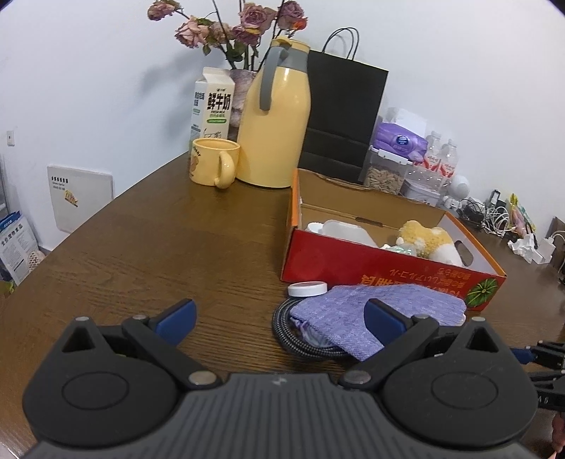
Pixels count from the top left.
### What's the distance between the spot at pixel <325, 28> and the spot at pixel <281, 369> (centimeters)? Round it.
78 centimeters.

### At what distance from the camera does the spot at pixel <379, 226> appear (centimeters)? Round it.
49 centimeters.

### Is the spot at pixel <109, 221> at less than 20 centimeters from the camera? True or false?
False.

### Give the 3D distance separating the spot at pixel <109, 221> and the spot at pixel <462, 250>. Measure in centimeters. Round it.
58 centimeters.

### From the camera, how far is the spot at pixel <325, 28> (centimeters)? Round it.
55 centimeters.

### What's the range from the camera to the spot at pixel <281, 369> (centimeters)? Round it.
20 centimeters.

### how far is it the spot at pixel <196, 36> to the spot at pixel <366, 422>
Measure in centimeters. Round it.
61 centimeters.

